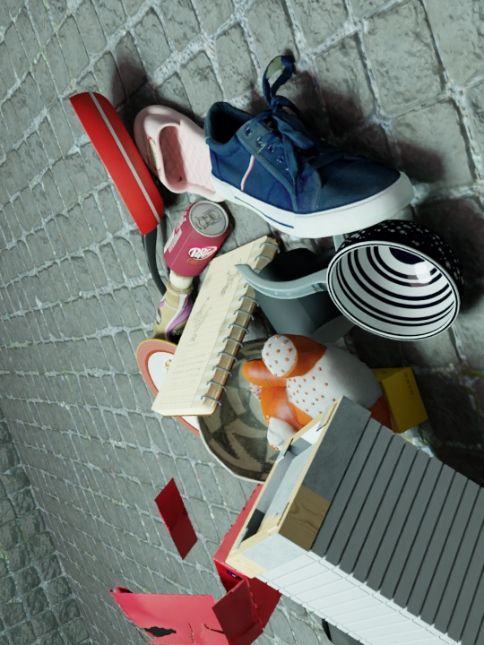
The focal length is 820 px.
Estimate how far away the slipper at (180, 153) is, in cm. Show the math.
Opposite edges: (141, 110), (223, 200)
Actual span across the view ≈ 15.6 cm
Span in the image = √((223 − 141)² + (200 − 110)²) = 122 px
Distance from the camera = focal length × actual span ÷ span in the image = 820 × 15.6 ÷ 122 = 104.9 cm
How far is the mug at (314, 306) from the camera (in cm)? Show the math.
Opposite edges: (260, 271), (351, 328)
Actual span across the view ≈ 11.6 cm
Span in the image = √((351 − 260)² + (328 − 271)²) = 107 px
Distance from the camera = focal length × actual span ÷ span in the image = 820 × 11.6 ÷ 107 = 88.9 cm
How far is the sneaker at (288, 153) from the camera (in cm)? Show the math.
Opposite edges: (269, 62), (408, 205)
Actual span across the view ≈ 19.4 cm
Span in the image = √((408 − 269)² + (205 − 62)²) = 199 px
Distance from the camera = focal length × actual span ÷ span in the image = 820 × 19.4 ÷ 199 = 79.9 cm
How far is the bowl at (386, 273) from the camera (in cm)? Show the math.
Opposite edges: (326, 280), (463, 280)
Actual span across the view ≈ 12.4 cm
Span in the image = 463 − 326 = 137 px
Distance from the camera = focal length × actual span ÷ span in the image = 820 × 12.4 ÷ 137 = 74.2 cm
